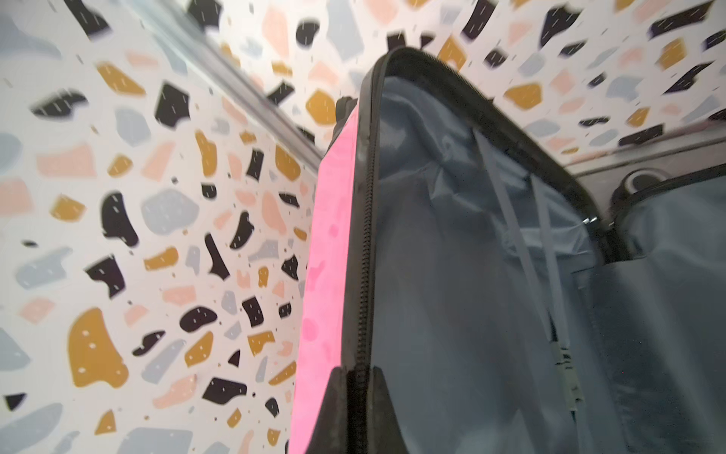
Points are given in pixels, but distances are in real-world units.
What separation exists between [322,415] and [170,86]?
17.26 inches

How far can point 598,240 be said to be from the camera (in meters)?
0.33

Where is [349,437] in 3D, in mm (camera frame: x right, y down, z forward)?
(-3, 57, 76)

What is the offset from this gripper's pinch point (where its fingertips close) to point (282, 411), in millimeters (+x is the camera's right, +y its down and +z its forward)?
(-126, 222, 319)

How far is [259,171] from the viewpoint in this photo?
449mm

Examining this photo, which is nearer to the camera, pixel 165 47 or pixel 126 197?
pixel 126 197

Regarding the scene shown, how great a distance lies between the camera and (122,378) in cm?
26.8

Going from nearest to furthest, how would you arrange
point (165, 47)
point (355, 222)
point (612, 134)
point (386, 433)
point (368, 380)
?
point (386, 433) → point (368, 380) → point (355, 222) → point (165, 47) → point (612, 134)

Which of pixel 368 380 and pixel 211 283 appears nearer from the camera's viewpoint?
pixel 368 380

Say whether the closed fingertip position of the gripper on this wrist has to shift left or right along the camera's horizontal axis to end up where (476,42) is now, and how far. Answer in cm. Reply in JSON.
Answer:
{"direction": "right", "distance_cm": 15.6}

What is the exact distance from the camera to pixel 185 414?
30.8 centimetres

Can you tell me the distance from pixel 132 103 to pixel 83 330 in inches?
9.64

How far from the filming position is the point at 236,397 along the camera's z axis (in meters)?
0.36

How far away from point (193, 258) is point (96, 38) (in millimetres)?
258

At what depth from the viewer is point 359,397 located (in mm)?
81

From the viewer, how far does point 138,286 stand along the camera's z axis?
11.44 inches

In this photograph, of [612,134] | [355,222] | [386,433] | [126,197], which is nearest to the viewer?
[386,433]

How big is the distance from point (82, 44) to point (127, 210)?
175 mm

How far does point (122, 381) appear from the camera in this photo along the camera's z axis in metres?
0.27

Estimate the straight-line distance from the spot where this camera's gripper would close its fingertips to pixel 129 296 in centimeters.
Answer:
31.9

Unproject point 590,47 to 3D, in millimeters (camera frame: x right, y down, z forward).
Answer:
(298, -224, 328)

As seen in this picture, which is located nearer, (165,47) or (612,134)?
(165,47)

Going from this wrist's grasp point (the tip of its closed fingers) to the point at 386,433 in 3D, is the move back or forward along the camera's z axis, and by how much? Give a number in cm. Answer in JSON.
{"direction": "back", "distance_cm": 3.3}

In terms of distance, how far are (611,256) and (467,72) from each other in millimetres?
298

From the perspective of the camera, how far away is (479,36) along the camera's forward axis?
331 mm

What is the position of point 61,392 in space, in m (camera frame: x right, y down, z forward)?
(-0.274, 0.137, 0.232)

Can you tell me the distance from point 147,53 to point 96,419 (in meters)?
0.40
